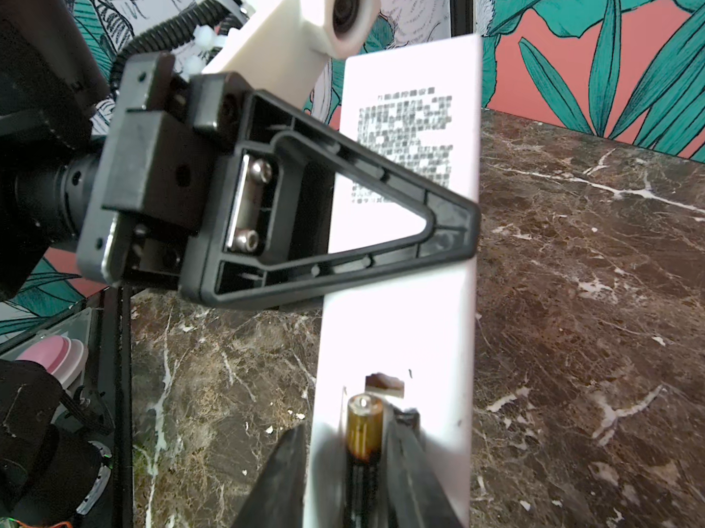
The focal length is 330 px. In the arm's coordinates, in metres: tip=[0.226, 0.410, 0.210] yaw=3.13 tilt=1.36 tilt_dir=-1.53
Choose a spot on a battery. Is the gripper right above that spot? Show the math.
Battery: at (365, 408)
Where the gripper would land: (340, 445)
Offset right in the image ≈ 0.009 m
Offset up in the image ≈ 0.005 m
Image right, in the arm's axes = (cos(yaw), sin(yaw)) = (cos(3.13), sin(3.13)) = (-1.000, 0.012)
Image up, in the arm's axes = (-sin(yaw), cos(yaw)) = (-0.012, -1.000)
Move = offset right · image right + offset up · image up = 0.009 · (-1.000, 0.012) + 0.005 · (-0.012, -1.000) = (-0.009, -0.005) m
New position = tip + move = (0.226, 0.410) + (-0.009, -0.005) = (0.217, 0.405) m
Length of the move = √((-0.009)² + (-0.005)²) = 0.010 m
Lined up (within 0.02 m)? 0.010 < 0.02, so yes
